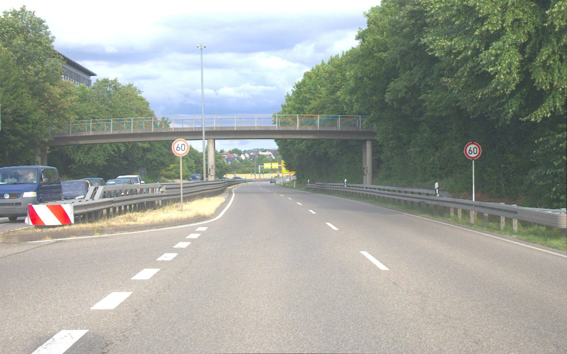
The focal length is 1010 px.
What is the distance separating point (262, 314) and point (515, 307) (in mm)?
3002

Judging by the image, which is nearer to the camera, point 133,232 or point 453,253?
point 453,253

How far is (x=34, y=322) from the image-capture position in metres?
10.2

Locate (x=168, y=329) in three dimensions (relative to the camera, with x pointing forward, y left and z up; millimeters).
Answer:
(9691, 1080, -1489)

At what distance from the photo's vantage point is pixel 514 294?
1275cm

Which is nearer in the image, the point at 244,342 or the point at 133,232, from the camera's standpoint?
the point at 244,342

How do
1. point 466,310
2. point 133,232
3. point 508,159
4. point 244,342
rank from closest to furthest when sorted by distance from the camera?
point 244,342
point 466,310
point 133,232
point 508,159

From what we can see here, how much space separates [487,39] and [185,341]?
65.7 ft

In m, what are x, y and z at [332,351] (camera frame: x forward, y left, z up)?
(8.52, -0.43, -1.49)

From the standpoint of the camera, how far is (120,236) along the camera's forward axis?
899 inches

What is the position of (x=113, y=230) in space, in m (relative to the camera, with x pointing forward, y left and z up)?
(24.63, 4.09, -1.38)

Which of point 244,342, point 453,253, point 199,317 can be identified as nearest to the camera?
point 244,342

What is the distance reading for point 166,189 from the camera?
49292 mm

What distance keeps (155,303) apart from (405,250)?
30.5ft

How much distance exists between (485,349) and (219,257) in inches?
376

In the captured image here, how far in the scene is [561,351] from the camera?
8.70 meters

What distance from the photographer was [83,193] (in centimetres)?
2591

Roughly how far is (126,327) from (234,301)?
6.90 ft

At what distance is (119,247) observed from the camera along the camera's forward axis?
20.0 m

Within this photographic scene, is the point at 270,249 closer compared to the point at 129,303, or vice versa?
the point at 129,303

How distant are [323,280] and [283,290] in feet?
4.69

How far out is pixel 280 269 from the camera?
15649 millimetres

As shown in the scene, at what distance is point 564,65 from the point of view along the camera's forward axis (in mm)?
26739
